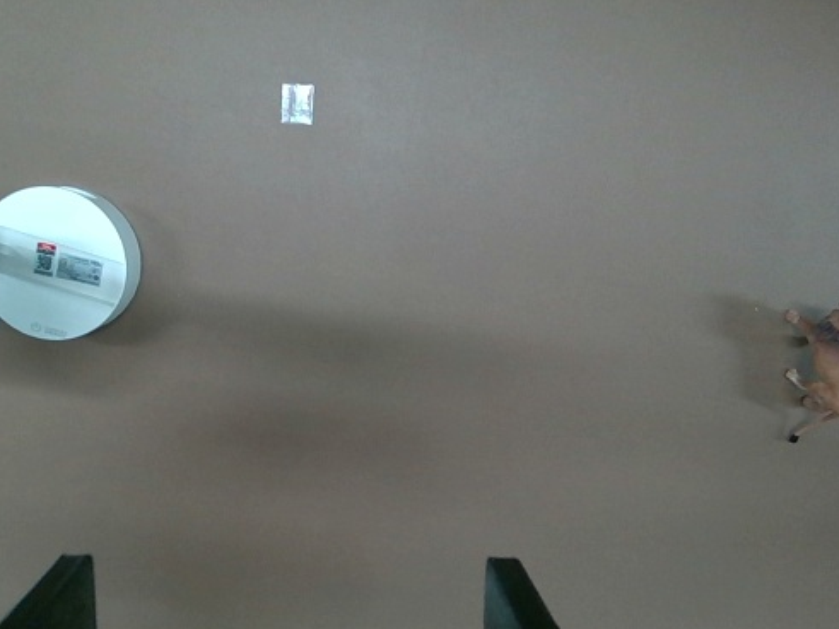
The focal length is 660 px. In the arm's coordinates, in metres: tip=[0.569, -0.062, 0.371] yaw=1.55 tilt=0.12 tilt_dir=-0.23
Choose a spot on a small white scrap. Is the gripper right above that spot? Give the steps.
Small white scrap: at (296, 93)
Going straight down, the gripper lands at: (332, 301)
Gap right in the image ≈ -0.024 m
Gap up in the image ≈ 0.162 m
Image right, in the arm's axes = (cos(yaw), sin(yaw)) = (cos(1.55), sin(1.55)) = (0.021, 1.000)
Image up, in the arm's axes = (-sin(yaw), cos(yaw)) = (-1.000, 0.021)
Move = gap right × image right + gap up × image up = -0.024 × (0.021, 1.000) + 0.162 × (-1.000, 0.021) = (-0.163, -0.021) m
Goal = tip + move = (0.569, -0.062) + (-0.163, -0.021) = (0.406, -0.083) m
Length of the move = √((-0.163)² + (-0.021)²) = 0.164 m
Lined up (within 0.02 m)? 0.164 ≥ 0.02, so no
